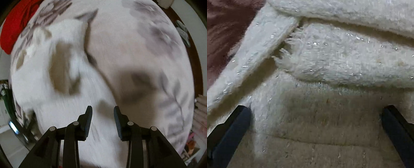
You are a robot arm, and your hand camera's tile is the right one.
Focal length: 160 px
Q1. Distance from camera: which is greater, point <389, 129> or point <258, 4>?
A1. Point <258, 4>

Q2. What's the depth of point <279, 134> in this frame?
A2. 4.3in

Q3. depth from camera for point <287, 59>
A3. 4.1in

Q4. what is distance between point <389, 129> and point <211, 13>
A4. 9.4in

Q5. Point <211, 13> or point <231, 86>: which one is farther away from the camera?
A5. Point <211, 13>

